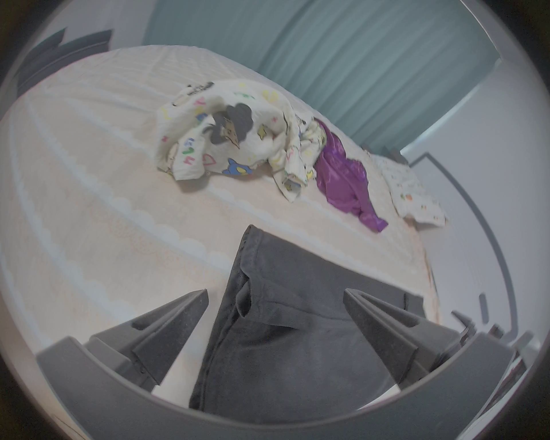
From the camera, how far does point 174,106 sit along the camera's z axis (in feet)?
0.365

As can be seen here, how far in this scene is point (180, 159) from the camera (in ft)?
0.404

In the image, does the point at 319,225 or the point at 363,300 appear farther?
the point at 319,225

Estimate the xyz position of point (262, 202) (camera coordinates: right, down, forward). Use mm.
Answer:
(-16, -25, 204)

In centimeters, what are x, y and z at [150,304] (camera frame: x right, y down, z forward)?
(-9.9, 6.8, 8.7)

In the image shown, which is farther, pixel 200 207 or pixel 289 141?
pixel 289 141

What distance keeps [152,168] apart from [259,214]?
0.146 m

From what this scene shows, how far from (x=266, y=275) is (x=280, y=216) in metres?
0.088

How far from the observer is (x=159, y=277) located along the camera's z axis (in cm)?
10.2

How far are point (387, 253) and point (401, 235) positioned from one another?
0.277 metres

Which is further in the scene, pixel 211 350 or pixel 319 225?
pixel 319 225

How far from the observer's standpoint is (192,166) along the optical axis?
0.129 m

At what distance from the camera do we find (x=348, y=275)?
21.8 cm

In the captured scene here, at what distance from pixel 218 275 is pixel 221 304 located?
1.07 inches

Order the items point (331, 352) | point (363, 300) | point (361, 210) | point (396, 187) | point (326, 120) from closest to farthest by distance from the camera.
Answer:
point (363, 300), point (331, 352), point (361, 210), point (396, 187), point (326, 120)

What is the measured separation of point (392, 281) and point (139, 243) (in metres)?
0.482

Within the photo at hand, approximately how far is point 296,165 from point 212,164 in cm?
10.8

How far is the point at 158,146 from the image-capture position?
0.122m

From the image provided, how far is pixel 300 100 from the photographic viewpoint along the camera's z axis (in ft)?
2.712

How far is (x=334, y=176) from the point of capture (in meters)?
0.282

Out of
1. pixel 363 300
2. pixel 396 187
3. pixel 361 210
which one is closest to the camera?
pixel 363 300

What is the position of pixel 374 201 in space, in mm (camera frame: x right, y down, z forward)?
(369, -68, 483)

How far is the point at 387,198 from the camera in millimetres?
652
